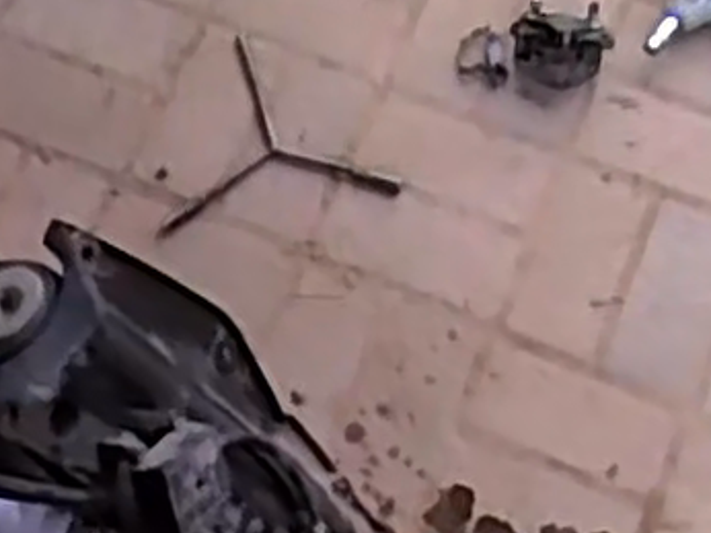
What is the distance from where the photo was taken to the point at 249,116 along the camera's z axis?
1.44 m

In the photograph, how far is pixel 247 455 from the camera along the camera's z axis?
659 millimetres

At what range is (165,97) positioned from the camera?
1.45 m

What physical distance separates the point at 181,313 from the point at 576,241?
824 millimetres

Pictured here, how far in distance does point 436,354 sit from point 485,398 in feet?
0.21

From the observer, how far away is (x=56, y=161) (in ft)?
4.71

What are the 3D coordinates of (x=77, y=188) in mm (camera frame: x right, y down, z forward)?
(-280, -78, 1422)

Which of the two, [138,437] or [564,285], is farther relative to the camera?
[564,285]

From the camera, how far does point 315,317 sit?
4.563 ft

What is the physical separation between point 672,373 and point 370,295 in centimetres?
30.5

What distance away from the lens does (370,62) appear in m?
1.46

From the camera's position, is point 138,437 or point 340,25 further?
point 340,25

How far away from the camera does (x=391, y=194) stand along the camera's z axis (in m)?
1.41

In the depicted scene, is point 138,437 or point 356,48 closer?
point 138,437

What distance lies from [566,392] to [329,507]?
63.9 cm

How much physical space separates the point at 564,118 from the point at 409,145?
0.16m

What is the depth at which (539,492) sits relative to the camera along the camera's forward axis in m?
1.33

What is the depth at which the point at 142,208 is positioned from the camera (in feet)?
4.66

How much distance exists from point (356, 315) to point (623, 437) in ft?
0.93

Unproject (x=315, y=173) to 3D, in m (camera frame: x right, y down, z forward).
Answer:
(-0.040, -0.093, 1.417)

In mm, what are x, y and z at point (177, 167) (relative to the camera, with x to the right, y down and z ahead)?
(-180, -100, 1430)
